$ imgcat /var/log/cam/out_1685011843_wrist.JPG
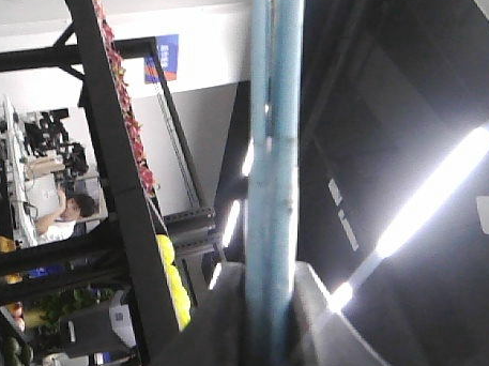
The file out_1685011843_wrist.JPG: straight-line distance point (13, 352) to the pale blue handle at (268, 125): 248.3cm
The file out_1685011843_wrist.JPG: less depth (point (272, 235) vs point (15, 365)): point (272, 235)
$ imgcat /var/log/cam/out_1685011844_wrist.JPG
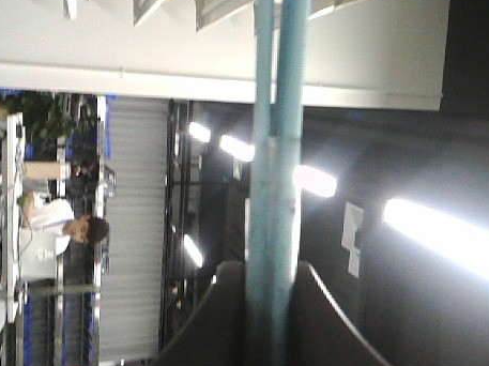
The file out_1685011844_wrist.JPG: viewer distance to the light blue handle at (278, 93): 9.6cm
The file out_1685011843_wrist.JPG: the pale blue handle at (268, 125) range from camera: 11.3cm
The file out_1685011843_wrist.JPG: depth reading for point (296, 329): 10.0cm
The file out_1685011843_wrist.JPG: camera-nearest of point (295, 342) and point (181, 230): point (295, 342)
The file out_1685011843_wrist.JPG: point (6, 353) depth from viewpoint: 225.5cm
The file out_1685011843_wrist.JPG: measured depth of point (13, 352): 228.6cm
